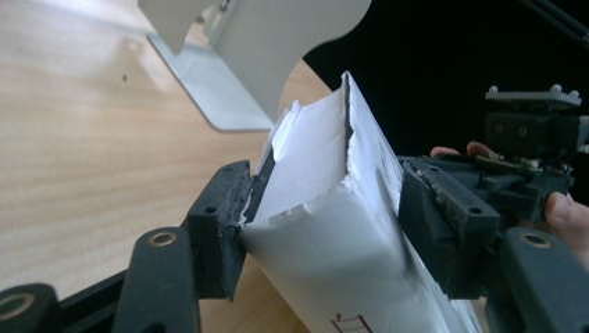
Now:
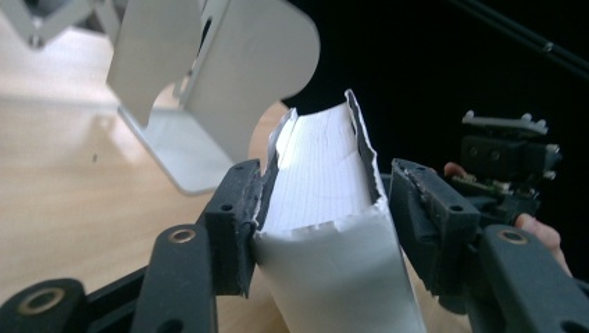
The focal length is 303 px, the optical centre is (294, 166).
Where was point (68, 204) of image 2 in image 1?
[99, 117]
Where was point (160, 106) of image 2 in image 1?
[189, 41]
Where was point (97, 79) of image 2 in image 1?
[128, 0]
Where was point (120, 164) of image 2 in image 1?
[150, 89]
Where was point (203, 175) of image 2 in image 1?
[233, 115]
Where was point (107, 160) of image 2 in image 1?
[137, 82]
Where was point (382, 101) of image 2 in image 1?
[402, 81]
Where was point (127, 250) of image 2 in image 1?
[158, 172]
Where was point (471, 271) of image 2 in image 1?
on the gripper
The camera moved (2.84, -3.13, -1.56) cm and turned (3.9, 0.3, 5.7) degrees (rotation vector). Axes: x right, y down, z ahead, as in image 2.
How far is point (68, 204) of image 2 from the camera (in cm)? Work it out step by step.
In image 1: (99, 117)
Lens distortion: small
Without the rotation = (99, 117) rotated by (-3.9, -0.3, -5.7) degrees = (95, 157)
Disparity in y = 157 - 204 = -47 px
Pixels from centre = 157 - 166 = -9 px
Depth = (focal length × move down - pixels from centre × move ahead) / disparity = (303 × (-3.13) - (-9) × (-1.56)) / (-47) = (-948.39 - 14.04) / (-47) = -962.43 / (-47) = 20.5 cm
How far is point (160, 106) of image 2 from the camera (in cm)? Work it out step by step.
In image 1: (189, 41)
Lens distortion: small
Without the rotation = (189, 41) rotated by (-3.9, -0.3, -5.7) degrees = (179, 75)
Disparity in y = 75 - 106 = -31 px
Pixels from centre = 75 - 166 = -91 px
Depth = (focal length × move down - pixels from centre × move ahead) / disparity = (303 × (-3.13) - (-91) × (-1.56)) / (-31) = (-948.39 - 141.96) / (-31) = -1090.35 / (-31) = 35.2 cm
